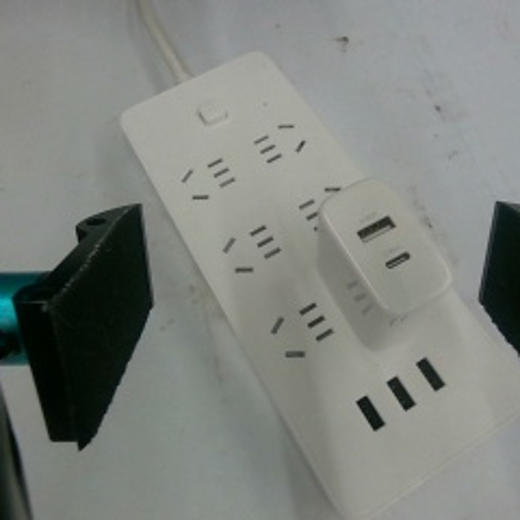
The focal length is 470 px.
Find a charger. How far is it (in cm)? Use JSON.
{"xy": [382, 261], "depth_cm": 14.8}
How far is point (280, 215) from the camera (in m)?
0.211
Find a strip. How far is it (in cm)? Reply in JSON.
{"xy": [232, 196], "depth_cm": 21.6}
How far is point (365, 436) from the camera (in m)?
0.172
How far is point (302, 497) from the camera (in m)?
0.191
